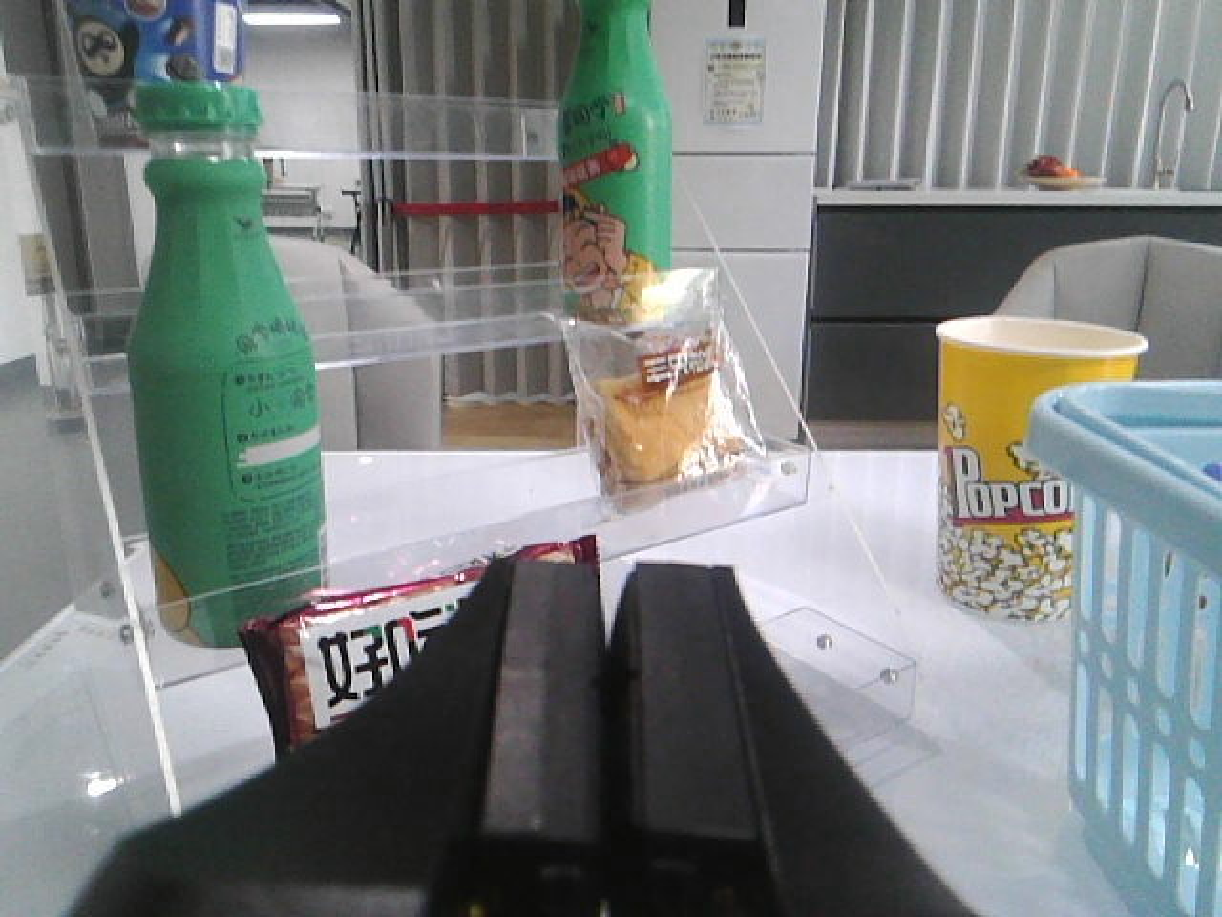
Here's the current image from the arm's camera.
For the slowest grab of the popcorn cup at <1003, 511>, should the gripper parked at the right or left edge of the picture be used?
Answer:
Left
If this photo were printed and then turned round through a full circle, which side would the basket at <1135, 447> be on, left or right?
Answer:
Right
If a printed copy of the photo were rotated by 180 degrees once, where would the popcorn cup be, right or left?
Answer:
Left
